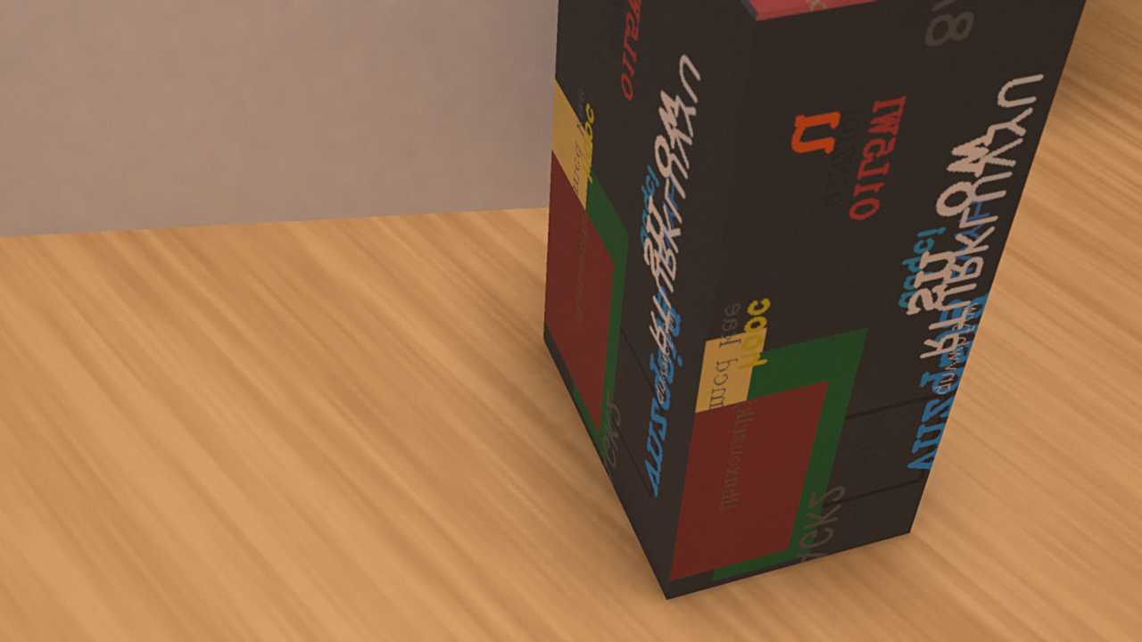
**Question:** What's the distance between the surface at x=906, y=434 and the surface at x=300, y=65?
A. 0.390 m
B. 0.191 m
**Answer:** B

**Question:** Give the depth of the surface at x=689, y=226 relative to the camera.
A. 0.186 m
B. 0.118 m
C. 0.293 m
**Answer:** C

**Question:** Which is at a greater distance from the camera, the surface at x=300, y=65 or the surface at x=906, y=434?
A. the surface at x=906, y=434
B. the surface at x=300, y=65
**Answer:** B

**Question:** Going by depth from the camera, is the surface at x=1013, y=2 the nearer one relative to the surface at x=1103, y=244?
A. No
B. Yes
**Answer:** B

**Question:** Tell me the distance between the surface at x=1013, y=2 and the surface at x=1103, y=244.
A. 0.436 m
B. 0.109 m
C. 0.218 m
D. 0.873 m
**Answer:** C

**Question:** What's the distance to the surface at x=536, y=373 from the camera position?
A. 0.275 m
B. 0.411 m
**Answer:** B

**Question:** depth from camera for the surface at x=890, y=202
A. 0.456 m
B. 0.287 m
**Answer:** B

